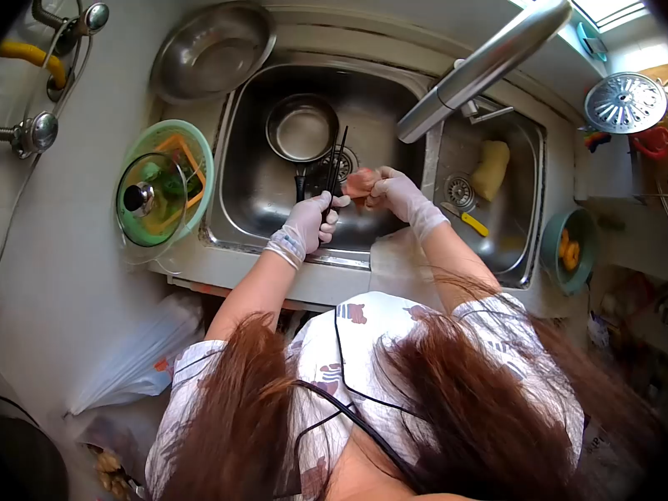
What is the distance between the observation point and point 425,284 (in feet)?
1.564

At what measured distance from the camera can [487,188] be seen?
0.575 meters

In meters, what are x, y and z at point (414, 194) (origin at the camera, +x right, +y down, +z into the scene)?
(0.136, -0.094, 0.413)

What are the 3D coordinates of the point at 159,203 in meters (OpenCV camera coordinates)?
(-0.330, -0.088, 0.399)

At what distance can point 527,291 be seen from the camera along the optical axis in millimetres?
509

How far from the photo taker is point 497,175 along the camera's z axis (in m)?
0.568

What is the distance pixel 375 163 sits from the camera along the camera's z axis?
642 millimetres

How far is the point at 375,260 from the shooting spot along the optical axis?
0.494 metres

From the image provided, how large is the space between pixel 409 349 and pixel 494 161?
600 mm

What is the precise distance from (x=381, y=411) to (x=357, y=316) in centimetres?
15.8

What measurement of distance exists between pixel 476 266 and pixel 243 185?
51.6cm

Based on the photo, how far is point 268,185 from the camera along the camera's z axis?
1.968 ft

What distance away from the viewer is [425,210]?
0.397 meters

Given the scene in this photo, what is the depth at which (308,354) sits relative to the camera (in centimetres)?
25.6

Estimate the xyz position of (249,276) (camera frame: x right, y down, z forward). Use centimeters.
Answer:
(-12.9, 4.0, 37.6)
